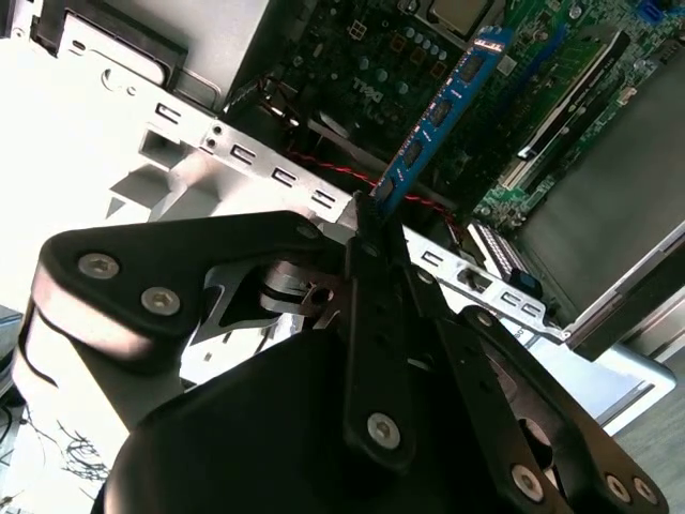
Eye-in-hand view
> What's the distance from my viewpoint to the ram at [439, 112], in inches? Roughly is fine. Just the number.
6
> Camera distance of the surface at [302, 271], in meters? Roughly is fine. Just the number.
0.11
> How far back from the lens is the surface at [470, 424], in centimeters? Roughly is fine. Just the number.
8
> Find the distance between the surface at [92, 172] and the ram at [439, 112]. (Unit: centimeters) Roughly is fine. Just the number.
35
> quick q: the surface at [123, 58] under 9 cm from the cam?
no
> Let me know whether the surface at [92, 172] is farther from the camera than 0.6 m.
no
